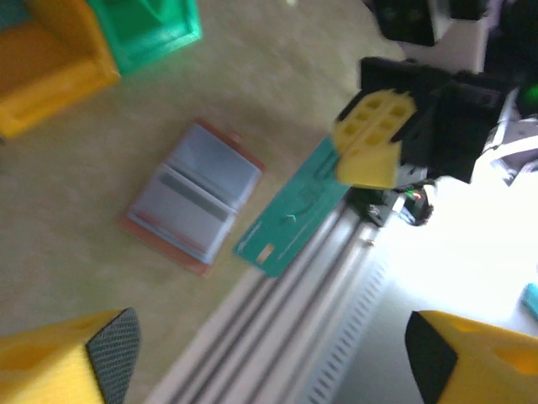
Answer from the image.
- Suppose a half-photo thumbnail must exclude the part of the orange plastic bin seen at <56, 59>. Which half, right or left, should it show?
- right
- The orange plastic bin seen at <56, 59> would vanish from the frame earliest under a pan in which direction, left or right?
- right
